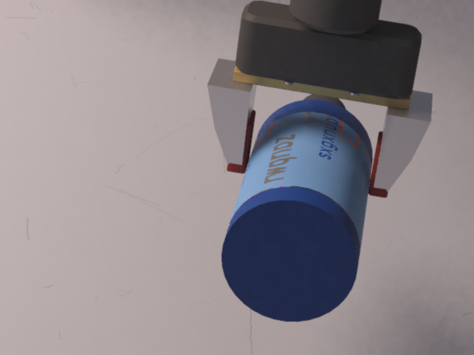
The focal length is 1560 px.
The camera is separated from the bottle at column 300, row 212 by 737 millimetres.
The front-to-back separation from the spot at column 426, row 122 back to the spot at column 164, row 75 is 270 millimetres.
Seen from the camera, the spot at column 344, row 12 lies at a depth of 767 millimetres.
Of the pair the spot at column 283, row 332 and the spot at column 281, row 319, the one farther out is the spot at column 283, row 332.
Along the camera's viewing axis, the spot at column 227, row 129 is 809 millimetres out.
The camera sees the spot at column 117, row 132 at a depth of 999 millimetres.
The distance separating the spot at column 227, row 129 and the bottle at column 300, row 212 is roughly 90 millimetres.
